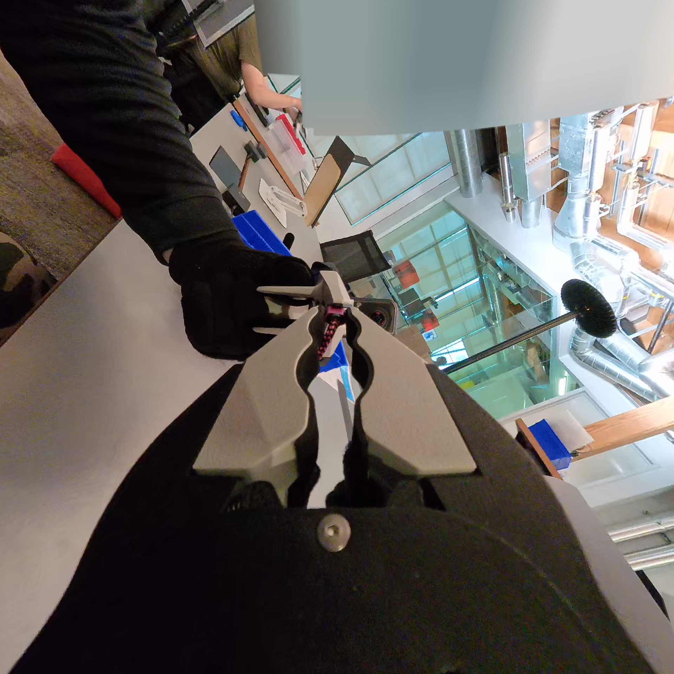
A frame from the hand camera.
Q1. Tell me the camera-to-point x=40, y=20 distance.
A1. Looks like 0.2 m.

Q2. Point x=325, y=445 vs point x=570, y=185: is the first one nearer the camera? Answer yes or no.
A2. yes

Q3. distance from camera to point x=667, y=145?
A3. About 2.1 m from the camera.

